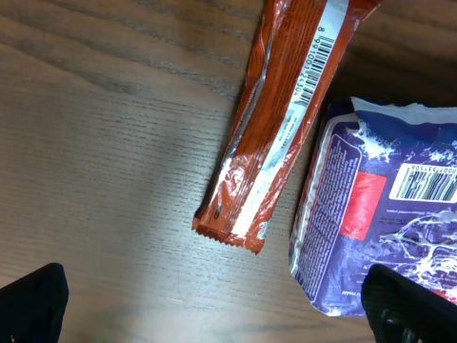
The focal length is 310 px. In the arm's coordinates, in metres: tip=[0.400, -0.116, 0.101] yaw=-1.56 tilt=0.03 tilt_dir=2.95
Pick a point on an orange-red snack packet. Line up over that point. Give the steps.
Orange-red snack packet: at (307, 27)
Spot straight below the gripper: (214, 140)
Error right in the picture: about 0.041 m
Error up in the picture: about 0.068 m
Picture right, in the arm's axes = (cos(yaw), sin(yaw)) = (cos(-1.56), sin(-1.56)) = (0.011, -1.000)
Picture up, in the arm's axes = (-sin(yaw), cos(yaw)) = (1.000, 0.011)
Move = error right * picture right + error up * picture up = 0.041 * (0.011, -1.000) + 0.068 * (1.000, 0.011) = (0.068, -0.040) m
Target = tip + move = (0.400, -0.116) + (0.068, -0.040) = (0.468, -0.156) m
Length of the move = sqrt(0.068^2 + (-0.040)^2) = 0.079 m
Lined up to begin with (within 0.02 m)? 0.079 >= 0.02, so no
